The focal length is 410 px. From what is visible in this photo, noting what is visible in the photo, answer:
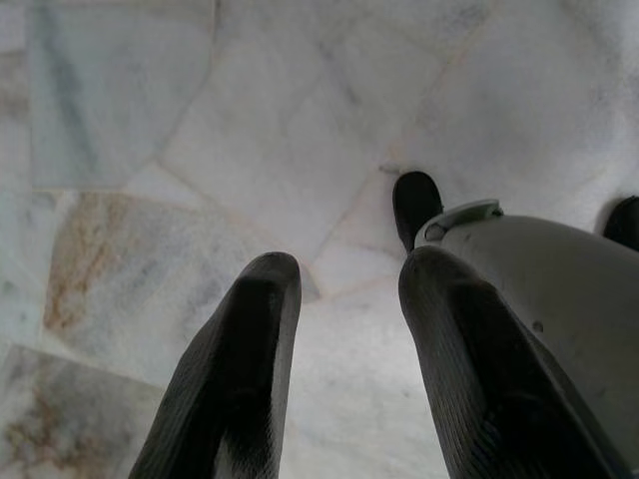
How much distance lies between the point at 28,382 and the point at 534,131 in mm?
1004

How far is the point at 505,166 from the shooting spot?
0.614 meters

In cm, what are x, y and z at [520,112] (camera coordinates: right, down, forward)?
(29.9, -19.0, 60.6)

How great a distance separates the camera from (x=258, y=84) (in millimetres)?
651

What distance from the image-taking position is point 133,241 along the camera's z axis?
712 mm

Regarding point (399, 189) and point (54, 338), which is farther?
point (54, 338)

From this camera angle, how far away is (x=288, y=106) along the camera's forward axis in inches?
25.50

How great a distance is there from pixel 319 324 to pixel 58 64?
0.638 metres

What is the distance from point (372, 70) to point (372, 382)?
19.80 inches

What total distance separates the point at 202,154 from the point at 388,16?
367 mm

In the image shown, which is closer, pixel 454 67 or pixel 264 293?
pixel 264 293

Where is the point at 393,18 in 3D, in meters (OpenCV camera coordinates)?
(0.110, -0.337, 0.617)

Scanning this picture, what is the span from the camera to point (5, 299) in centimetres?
76.5

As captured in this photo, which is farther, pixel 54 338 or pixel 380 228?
pixel 54 338

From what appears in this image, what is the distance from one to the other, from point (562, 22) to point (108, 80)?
2.387 ft

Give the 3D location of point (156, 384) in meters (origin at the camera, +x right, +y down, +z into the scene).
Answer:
(-0.301, 0.266, 0.735)

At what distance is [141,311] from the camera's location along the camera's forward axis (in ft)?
2.375

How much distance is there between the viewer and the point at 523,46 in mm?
599

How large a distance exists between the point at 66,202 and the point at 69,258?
0.104 metres

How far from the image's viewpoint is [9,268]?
2.484ft

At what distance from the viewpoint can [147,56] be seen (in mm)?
674

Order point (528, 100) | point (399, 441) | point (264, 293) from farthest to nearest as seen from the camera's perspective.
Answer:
point (399, 441)
point (528, 100)
point (264, 293)

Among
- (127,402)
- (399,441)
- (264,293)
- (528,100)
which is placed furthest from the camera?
(127,402)
